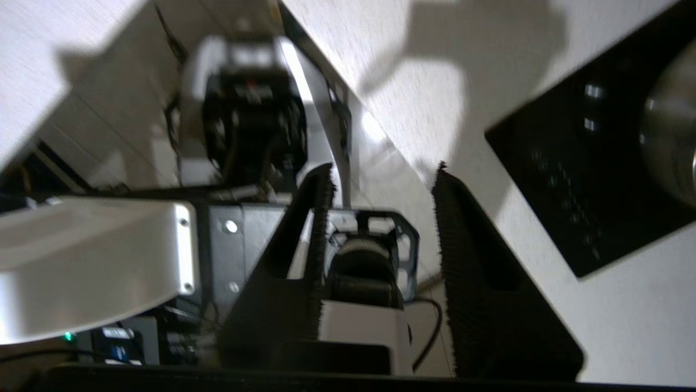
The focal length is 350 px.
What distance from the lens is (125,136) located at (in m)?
1.38

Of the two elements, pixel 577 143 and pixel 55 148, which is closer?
pixel 577 143

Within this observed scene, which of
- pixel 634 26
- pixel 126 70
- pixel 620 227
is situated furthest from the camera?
pixel 126 70

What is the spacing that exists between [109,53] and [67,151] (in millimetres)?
1268

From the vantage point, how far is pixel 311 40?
0.44 metres

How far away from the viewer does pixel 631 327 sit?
58.4 cm

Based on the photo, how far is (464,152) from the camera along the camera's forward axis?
0.48 m

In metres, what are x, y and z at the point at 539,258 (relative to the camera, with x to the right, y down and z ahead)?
(0.294, 0.093, 0.539)

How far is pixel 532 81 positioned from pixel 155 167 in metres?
1.42

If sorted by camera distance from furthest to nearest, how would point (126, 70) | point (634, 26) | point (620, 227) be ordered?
point (126, 70), point (620, 227), point (634, 26)

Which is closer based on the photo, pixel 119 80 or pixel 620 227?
pixel 620 227

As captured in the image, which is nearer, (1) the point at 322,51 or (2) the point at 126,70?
(1) the point at 322,51

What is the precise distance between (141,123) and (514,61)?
1.36 meters

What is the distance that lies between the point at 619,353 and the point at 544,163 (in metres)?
0.40

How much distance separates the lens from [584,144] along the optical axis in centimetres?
46.0

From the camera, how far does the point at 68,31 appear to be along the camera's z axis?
0.43 meters

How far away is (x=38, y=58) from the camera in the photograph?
445 millimetres

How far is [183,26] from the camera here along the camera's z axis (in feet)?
3.71

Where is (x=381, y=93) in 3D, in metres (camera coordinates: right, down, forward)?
(0.042, -0.135, 0.456)

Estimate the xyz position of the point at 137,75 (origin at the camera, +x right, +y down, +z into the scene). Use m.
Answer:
(-0.759, -0.441, 1.252)

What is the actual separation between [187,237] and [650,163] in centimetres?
62.0

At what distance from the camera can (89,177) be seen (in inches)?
56.91

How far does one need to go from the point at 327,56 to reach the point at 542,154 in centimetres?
31.3
